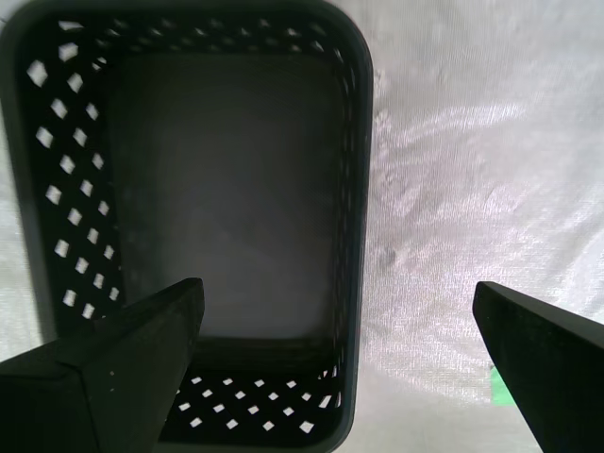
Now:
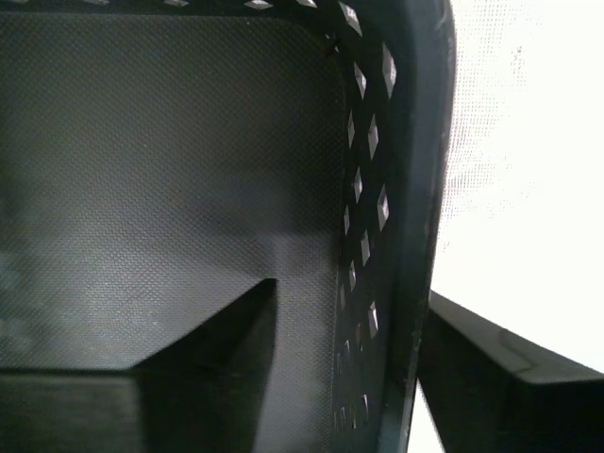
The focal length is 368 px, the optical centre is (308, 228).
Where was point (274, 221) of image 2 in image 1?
[299, 170]
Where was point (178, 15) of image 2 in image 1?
[251, 54]
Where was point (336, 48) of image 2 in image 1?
[335, 71]
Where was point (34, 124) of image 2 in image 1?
[168, 113]
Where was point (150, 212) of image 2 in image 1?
[228, 165]
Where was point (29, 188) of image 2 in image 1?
[161, 149]
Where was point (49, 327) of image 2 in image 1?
[161, 237]
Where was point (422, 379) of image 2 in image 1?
on the gripper
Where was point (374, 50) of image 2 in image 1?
[348, 70]
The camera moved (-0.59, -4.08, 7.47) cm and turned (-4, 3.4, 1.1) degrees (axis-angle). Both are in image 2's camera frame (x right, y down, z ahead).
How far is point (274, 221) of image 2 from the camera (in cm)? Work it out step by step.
Match in image 1: (299, 170)
Lens distortion: small
Without the rotation = (299, 170) rotated by (4, -3.4, -1.1) degrees = (275, 143)
Disparity in y = 143 - 221 = -78 px
Pixels from centre = 143 - 228 = -85 px
Depth = (focal length × move down - pixels from centre × move ahead) / disparity = (368 × (-4.08) - (-85) × 7.47) / (-78) = (-1501.44 - (-634.95)) / (-78) = -866.49 / (-78) = 11.1 cm
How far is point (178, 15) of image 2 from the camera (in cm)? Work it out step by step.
Match in image 1: (251, 54)
Lens distortion: small
Without the rotation = (251, 54) rotated by (4, -3.4, -1.1) degrees = (222, 21)
Disparity in x = 222 - 178 = 44 px
Pixels from centre = 222 - 308 = -86 px
Depth = (focal length × move right - pixels from centre × move ahead) / disparity = (368 × (-0.59) - (-86) × 7.47) / 44 = (-217.12 - (-642.42)) / 44 = 425.3 / 44 = 9.7 cm
